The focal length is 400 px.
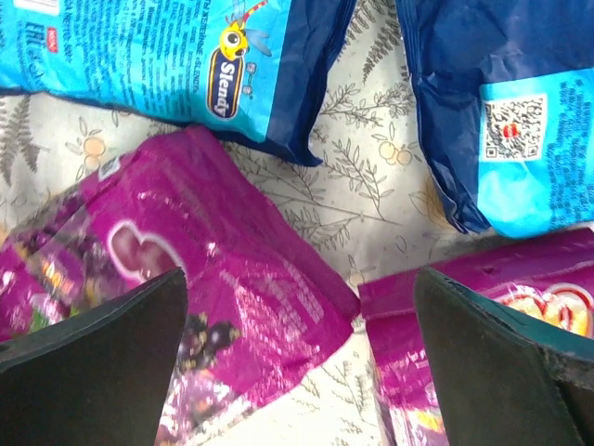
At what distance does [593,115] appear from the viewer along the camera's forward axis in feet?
0.576

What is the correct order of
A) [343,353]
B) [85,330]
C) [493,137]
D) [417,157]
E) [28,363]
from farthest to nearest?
1. [343,353]
2. [417,157]
3. [493,137]
4. [85,330]
5. [28,363]

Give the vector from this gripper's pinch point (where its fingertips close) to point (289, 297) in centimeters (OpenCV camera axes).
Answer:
(-0.5, 1.4, 3.3)

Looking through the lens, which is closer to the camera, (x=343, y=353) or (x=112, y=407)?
(x=112, y=407)

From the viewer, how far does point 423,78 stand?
18.7cm

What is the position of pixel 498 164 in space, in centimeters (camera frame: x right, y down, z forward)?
(9.3, -2.7, 18.3)

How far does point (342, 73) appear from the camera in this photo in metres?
0.218

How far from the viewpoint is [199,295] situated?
0.173 m

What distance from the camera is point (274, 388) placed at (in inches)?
7.68

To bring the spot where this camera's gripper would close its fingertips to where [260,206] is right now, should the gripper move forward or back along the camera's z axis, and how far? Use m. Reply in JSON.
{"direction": "forward", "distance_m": 0.045}

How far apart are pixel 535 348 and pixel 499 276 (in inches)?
4.71

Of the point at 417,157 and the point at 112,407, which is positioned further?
the point at 417,157

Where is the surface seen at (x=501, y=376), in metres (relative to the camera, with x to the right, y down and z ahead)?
(0.043, 0.032, 0.083)

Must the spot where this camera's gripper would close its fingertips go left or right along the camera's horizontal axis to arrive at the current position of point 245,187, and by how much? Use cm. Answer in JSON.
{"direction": "left", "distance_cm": 2.6}

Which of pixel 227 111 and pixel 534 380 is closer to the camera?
pixel 534 380

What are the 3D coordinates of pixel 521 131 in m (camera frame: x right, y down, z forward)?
(0.100, -0.041, 0.177)

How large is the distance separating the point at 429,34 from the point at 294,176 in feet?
0.321

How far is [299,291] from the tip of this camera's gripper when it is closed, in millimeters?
36

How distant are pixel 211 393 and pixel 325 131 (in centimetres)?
14.8

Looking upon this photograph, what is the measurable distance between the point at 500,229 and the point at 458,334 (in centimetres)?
10.7

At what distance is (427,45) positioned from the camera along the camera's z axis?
183 millimetres

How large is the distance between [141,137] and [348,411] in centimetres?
21.0

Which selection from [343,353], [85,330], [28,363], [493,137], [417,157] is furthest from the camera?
[343,353]

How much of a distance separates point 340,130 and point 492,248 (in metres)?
0.102

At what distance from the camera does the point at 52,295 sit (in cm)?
18.3

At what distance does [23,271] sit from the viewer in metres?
0.189

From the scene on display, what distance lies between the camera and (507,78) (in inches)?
6.69
